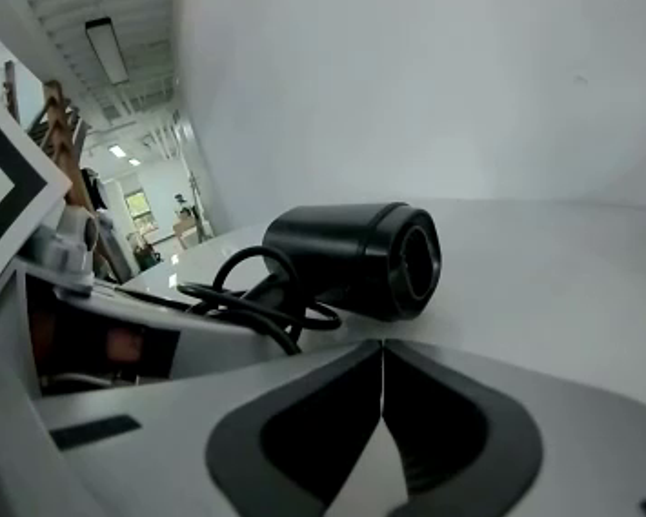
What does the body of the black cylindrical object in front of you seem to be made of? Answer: Hard black plastic
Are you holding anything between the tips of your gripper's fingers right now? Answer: No, the fingertips are closed with nothing between them.
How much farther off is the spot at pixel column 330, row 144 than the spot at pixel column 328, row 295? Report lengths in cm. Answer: 37.9
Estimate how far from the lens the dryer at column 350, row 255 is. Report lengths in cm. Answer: 15.1
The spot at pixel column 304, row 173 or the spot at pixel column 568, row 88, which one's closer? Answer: spot at pixel column 568, row 88
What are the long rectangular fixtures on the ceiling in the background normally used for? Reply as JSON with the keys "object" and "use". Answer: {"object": "ceiling light", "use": "lighting the room"}
